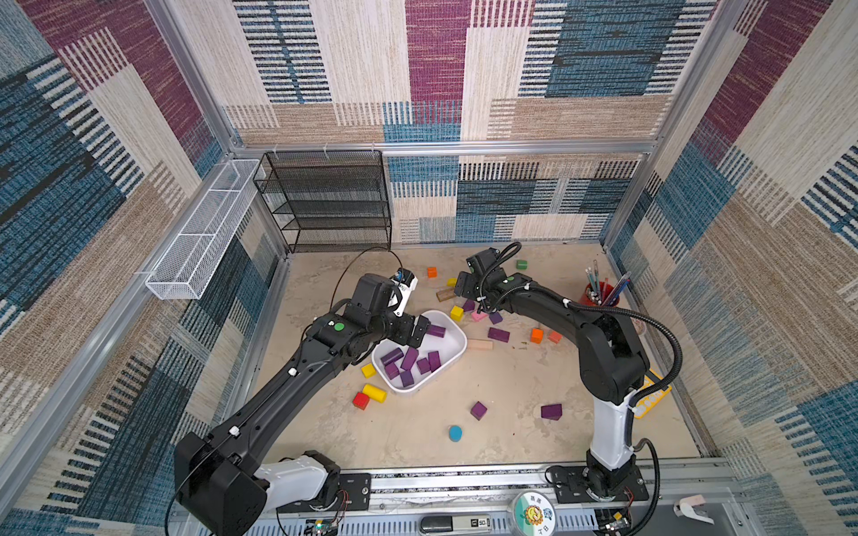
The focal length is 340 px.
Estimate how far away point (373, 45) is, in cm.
76.6
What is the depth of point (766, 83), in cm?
66.0
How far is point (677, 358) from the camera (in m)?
0.476
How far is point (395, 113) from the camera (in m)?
0.893
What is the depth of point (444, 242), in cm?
126.4
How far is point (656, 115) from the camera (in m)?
0.913
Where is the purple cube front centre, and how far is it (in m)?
(478, 410), 0.845 m
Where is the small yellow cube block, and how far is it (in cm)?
(369, 371), 88.0 cm
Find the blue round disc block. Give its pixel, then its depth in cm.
(455, 432), 81.5 cm
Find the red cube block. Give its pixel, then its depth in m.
(361, 400), 0.871 m
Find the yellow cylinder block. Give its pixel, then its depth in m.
(380, 395), 0.872 m
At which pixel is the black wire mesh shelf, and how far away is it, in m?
(306, 190), 1.080 m
